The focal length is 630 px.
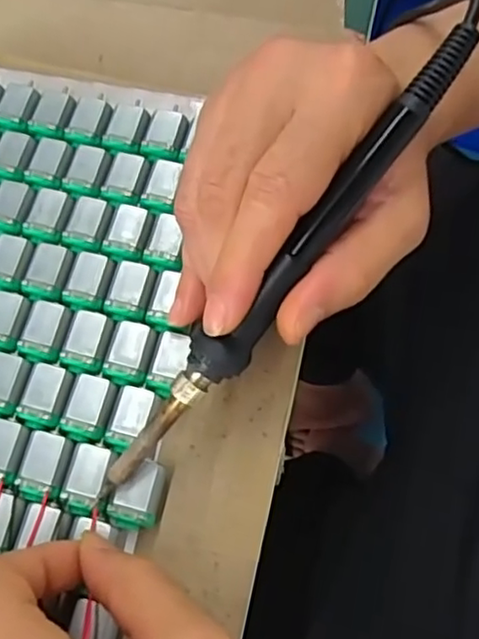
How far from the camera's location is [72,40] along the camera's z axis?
33.8 cm

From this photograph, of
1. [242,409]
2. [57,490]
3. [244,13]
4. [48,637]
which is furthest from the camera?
[244,13]

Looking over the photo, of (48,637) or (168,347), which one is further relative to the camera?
(168,347)

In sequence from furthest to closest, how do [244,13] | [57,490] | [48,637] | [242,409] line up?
[244,13], [242,409], [57,490], [48,637]

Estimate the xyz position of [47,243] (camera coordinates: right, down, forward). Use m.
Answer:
(-0.087, -0.034, 0.281)

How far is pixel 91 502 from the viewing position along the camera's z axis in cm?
23.9

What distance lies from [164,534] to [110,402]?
5.7 centimetres

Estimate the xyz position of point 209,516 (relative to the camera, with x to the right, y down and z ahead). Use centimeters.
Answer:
(-1.3, 7.9, 25.4)

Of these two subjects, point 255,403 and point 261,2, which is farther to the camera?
point 261,2

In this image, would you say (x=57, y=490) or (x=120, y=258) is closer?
(x=57, y=490)

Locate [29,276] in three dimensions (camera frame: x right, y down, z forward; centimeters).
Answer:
(-9.3, -1.9, 27.2)

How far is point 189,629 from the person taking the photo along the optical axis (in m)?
0.18

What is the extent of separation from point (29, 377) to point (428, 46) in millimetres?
221

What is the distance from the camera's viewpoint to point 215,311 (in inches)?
8.50

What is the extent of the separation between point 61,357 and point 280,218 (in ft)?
0.37

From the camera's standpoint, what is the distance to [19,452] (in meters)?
0.25

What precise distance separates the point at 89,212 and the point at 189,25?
0.13 metres

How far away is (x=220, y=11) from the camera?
0.34 m

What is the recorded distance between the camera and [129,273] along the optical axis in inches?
10.84

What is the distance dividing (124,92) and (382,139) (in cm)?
16.1

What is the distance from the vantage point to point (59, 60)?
0.33m

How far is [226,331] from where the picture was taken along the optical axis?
0.22 metres

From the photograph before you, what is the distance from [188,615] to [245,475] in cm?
8.2
